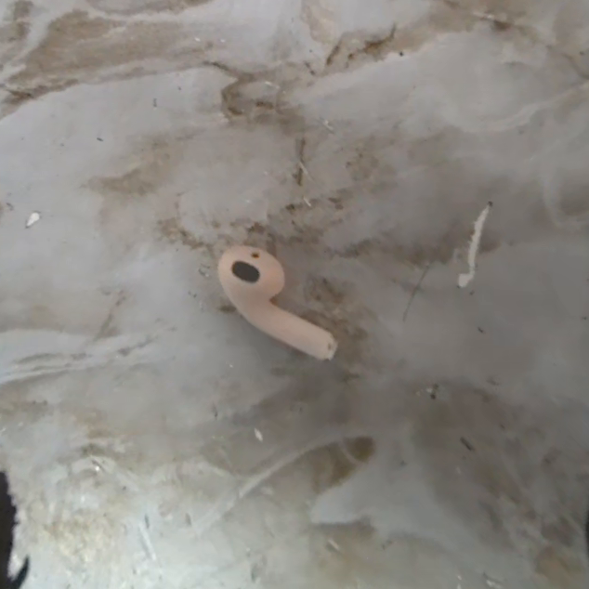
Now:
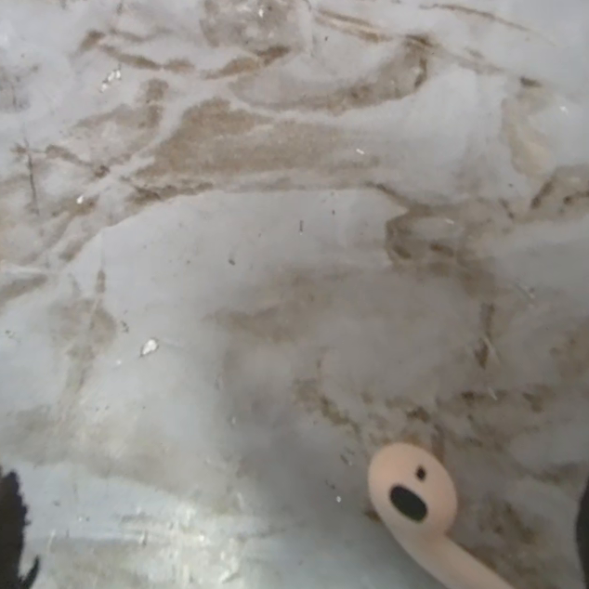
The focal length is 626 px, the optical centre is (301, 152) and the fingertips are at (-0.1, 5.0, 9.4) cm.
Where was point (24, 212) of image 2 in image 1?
out of view
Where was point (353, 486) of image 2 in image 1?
[210, 291]
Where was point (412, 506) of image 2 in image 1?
[246, 274]
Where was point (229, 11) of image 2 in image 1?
out of view
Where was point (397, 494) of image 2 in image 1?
[236, 268]
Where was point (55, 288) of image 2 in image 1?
out of view
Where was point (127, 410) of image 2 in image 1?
[17, 273]
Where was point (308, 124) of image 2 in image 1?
[154, 22]
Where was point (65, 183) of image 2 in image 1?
out of view
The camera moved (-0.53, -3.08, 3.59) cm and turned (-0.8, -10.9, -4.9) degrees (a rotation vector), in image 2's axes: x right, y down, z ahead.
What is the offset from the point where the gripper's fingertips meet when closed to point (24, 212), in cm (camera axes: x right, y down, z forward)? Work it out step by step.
Same point in image 1: out of view, so can't triangulate
Depth by eye ≈ 15.2 cm
Right of the camera = (x - centre x) × depth / focal length = (24 - 301) × 15.2 / 626 = -6.7 cm
Down from the camera = (y - centre y) × depth / focal length = (212 - 152) × 15.2 / 626 = 1.5 cm
From the fingertips = (right, down, depth) - fingertips = (-6.7, 1.5, 15.2) - (-0.1, 5.0, 9.4) = (-6.6, -3.5, 5.8) cm
Is that point where the fingertips would close? no
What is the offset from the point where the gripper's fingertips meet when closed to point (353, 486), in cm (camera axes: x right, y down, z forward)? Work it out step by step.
Same point in image 1: (210, 291)
Lens distortion: small
With the camera's turn undone = (210, 291) rotated by (0.8, 10.9, 4.9) degrees = (319, 277)
Parallax in y = 277 - 486 = -209 px
Pixels from centre = 277 - 152 = 125 px
Depth = (focal length × move down - pixels from centre × move ahead) / parallax = (626 × (-3.08) - 125 × 3.59) / (-209) = (-1928.08 - 448.75) / (-209) = -2376.83 / (-209) = 11.4 cm
Right of the camera ≈ 0.9 cm
Down from the camera ≈ 5.7 cm
From the fingertips = (right, down, depth) - fingertips = (0.9, 5.7, 11.4) - (-0.1, 5.0, 9.4) = (1.0, 0.7, 2.0) cm
Is that point where the fingertips would close? maybe
